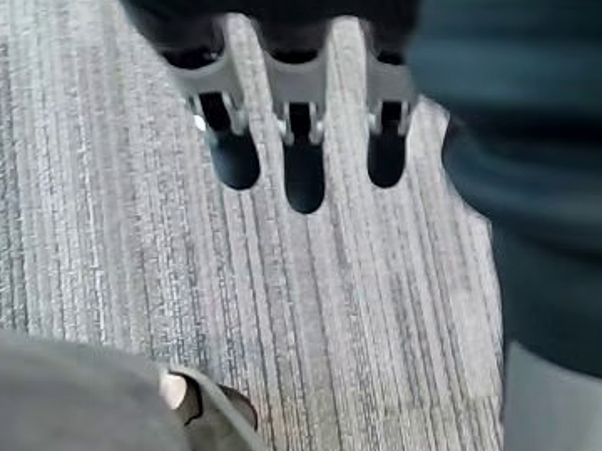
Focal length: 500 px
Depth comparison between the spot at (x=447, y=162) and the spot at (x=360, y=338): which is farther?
the spot at (x=360, y=338)

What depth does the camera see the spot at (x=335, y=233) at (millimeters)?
467 millimetres

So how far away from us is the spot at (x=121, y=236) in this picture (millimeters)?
413 millimetres

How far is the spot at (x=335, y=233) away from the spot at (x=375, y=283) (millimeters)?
59 millimetres

